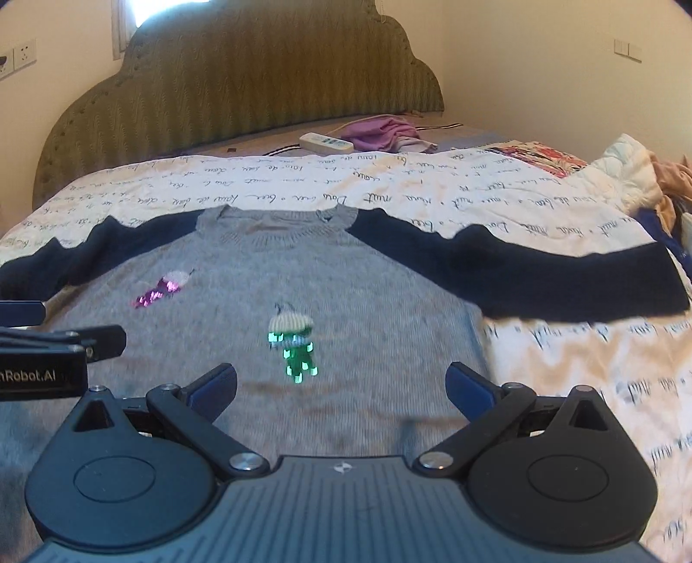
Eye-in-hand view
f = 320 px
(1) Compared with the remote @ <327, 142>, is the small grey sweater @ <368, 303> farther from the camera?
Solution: No
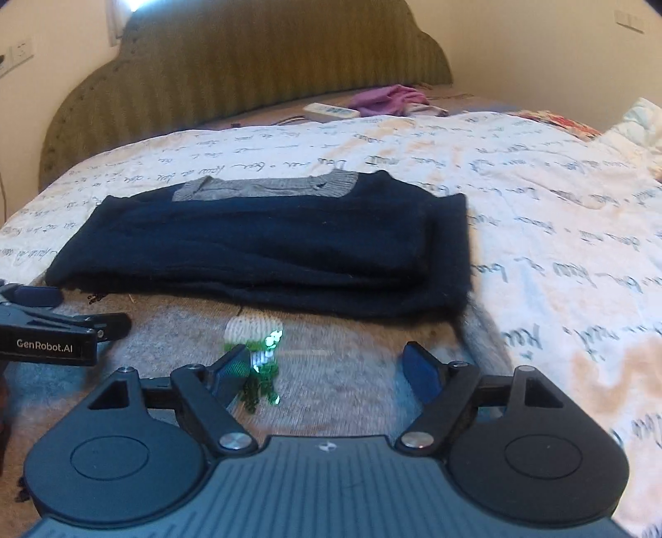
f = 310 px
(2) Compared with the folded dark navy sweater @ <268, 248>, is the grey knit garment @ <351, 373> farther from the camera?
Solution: No
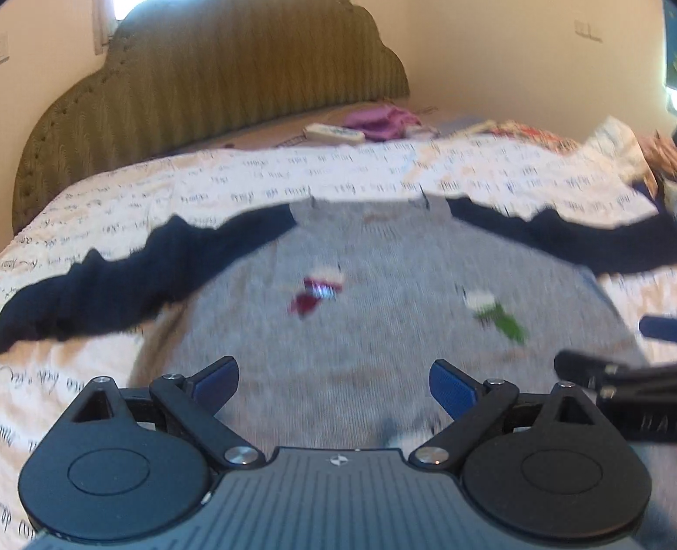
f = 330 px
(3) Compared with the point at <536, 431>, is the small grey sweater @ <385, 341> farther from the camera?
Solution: Yes
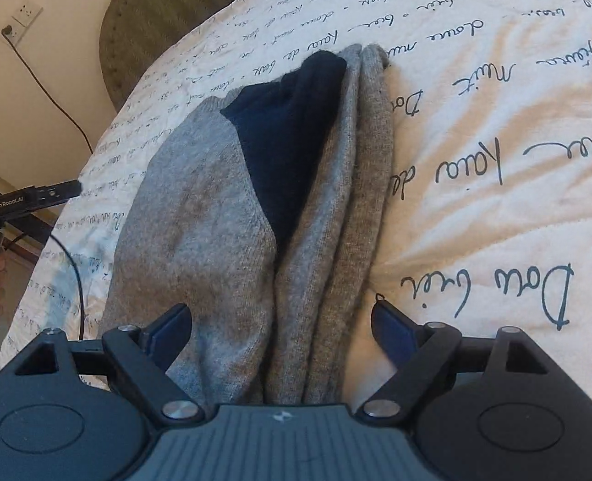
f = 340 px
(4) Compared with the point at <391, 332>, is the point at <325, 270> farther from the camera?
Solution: Yes
